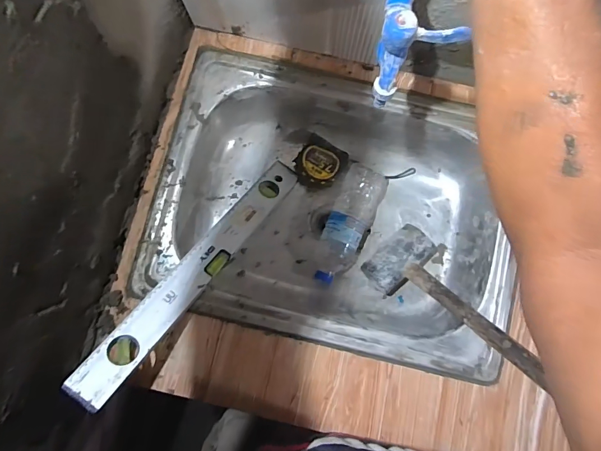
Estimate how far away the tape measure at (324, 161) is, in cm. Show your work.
Edges: (332, 144), (306, 187)
Physical size ≈ 8.9 cm
Size in pixels = sqrt((332 - 306)^2 + (187 - 144)^2) = 50 px
Focal length ≈ 380 px
Distance from the camera = focal length * physical size / size in pixels = 380 * 8.9 / 50 = 67.6 cm
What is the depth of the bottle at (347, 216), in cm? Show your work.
Edges: (372, 169), (321, 280)
Physical size ≈ 21.2 cm
Size in pixels = sqrt((372 - 321)^2 + (280 - 169)^2) = 122 px
Distance from the camera = focal length * physical size / size in pixels = 380 * 21.2 / 122 = 66.0 cm
